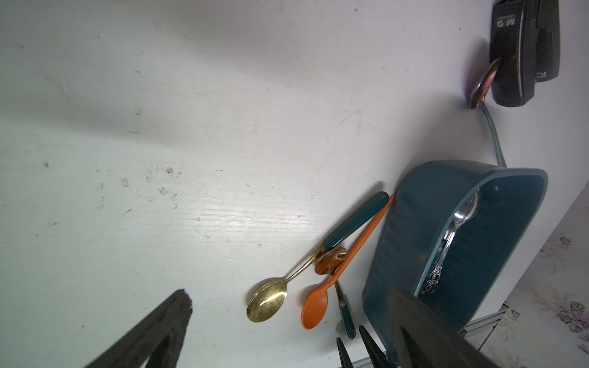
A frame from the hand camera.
If the black stapler located at (x=526, y=23) were pushed sideways until it fit snugly against the orange spoon located at (x=316, y=304), which way would it travel in the photo, left or right?
Answer:
left
If the orange spoon located at (x=316, y=304) is going to bump into the black stapler located at (x=526, y=23) by moving sideways, it has to move which way in the picture, right or left?
Answer:
right
If you crop this photo from the bottom edge upward, is the black stapler located at (x=526, y=23) the last of the two to be cut away, compared with the orange spoon located at (x=316, y=304)?
Answer:
yes
Scrolling through this picture from its lower end, which of the black stapler located at (x=526, y=23) or the orange spoon located at (x=316, y=304) do you come across first?
Answer:
the orange spoon
